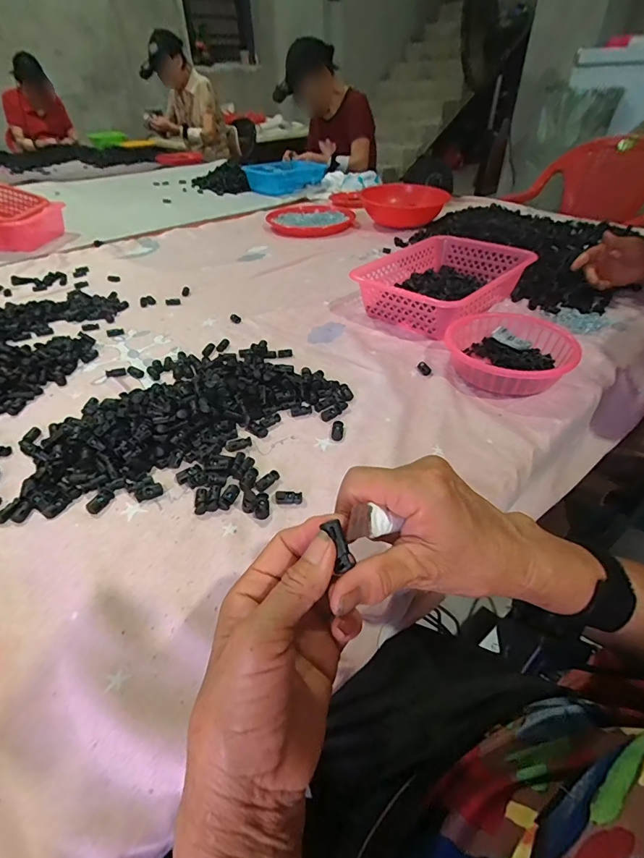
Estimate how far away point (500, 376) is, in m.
0.555
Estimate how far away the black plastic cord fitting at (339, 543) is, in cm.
22.0
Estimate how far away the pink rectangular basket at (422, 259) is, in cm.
75.6
